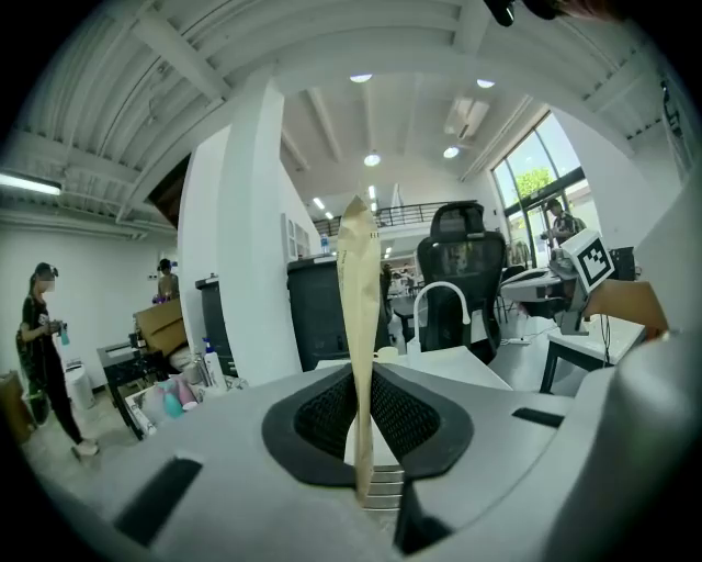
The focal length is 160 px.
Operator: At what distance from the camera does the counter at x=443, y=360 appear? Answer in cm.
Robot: Roughly 62.4 centimeters.
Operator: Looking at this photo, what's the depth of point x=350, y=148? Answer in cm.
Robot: About 522.3 centimeters from the camera.
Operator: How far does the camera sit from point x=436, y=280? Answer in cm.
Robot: 71.3 centimeters, roughly.
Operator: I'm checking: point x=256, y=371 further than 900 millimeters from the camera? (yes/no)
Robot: No.
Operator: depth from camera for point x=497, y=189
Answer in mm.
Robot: It's about 4636 millimeters away.
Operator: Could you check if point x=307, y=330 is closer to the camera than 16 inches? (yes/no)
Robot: No.
